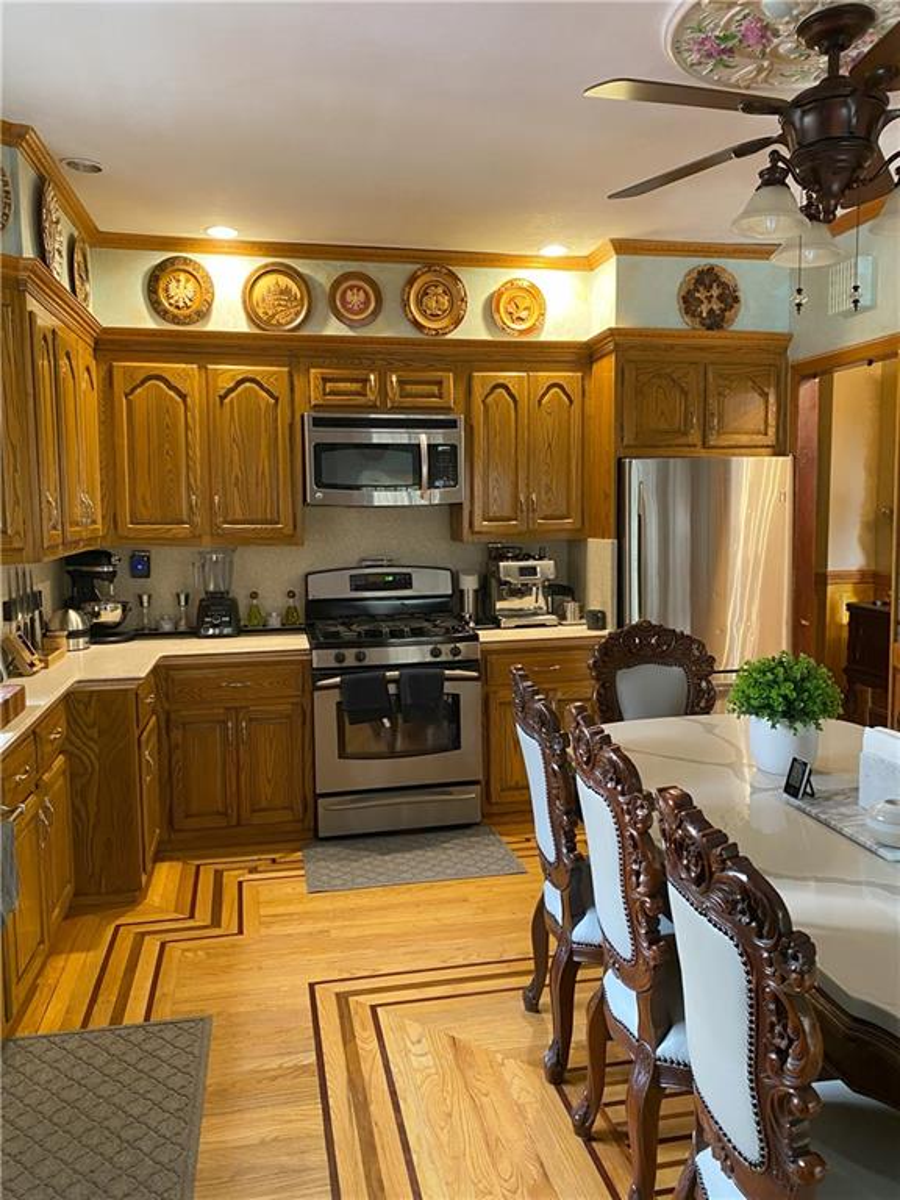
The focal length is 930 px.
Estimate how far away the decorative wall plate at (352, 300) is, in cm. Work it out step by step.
Edges: (355, 271), (355, 329)
Actual span: about 28.7 cm
Span in the image = 329 - 271 = 58 px
Depth = focal length * actual span / span in the image = 930 * 28.7 / 58 = 460.2 cm
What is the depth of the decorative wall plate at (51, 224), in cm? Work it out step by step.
Edges: (48, 180), (56, 279)
Actual span: about 38.2 cm
Span in the image = sqrt((56 - 48)^2 + (279 - 180)^2) = 99 px
Depth = focal length * actual span / span in the image = 930 * 38.2 / 99 = 358.8 cm
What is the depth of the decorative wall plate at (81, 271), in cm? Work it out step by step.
Edges: (78, 236), (82, 304)
Actual span: about 30.2 cm
Span in the image = sqrt((82 - 78)^2 + (304 - 236)^2) = 68 px
Depth = focal length * actual span / span in the image = 930 * 30.2 / 68 = 413.0 cm
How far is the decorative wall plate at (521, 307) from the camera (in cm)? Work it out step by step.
Edges: (517, 278), (517, 337)
Actual span: about 30.8 cm
Span in the image = 337 - 278 = 59 px
Depth = focal length * actual span / span in the image = 930 * 30.8 / 59 = 485.5 cm
